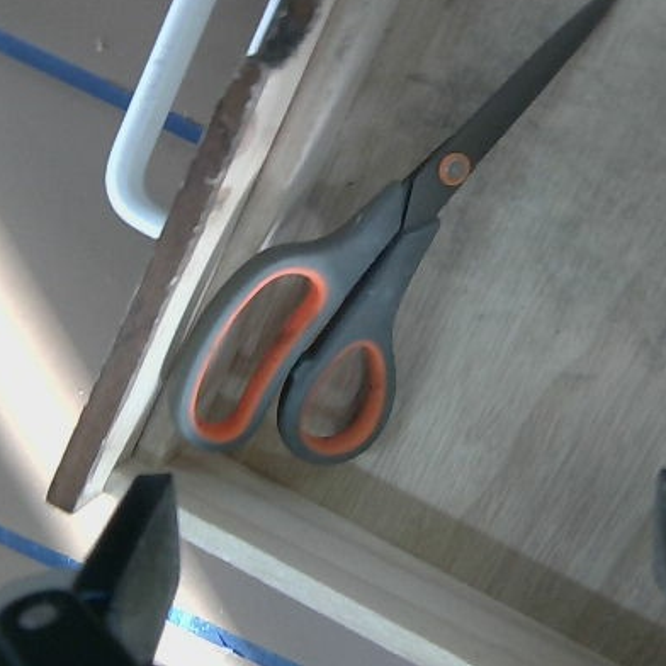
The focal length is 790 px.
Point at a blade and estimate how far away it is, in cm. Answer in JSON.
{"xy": [434, 186], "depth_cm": 25.0}
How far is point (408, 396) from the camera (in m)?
0.278
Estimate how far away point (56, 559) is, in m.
0.421
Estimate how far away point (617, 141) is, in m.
0.260
